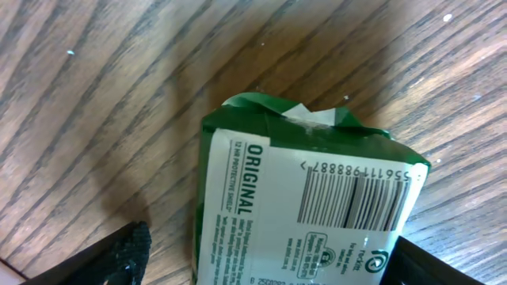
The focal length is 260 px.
sideways and up-down end effector shift to the packet at <317, 214>: Right 0.6in / up 1.2in.
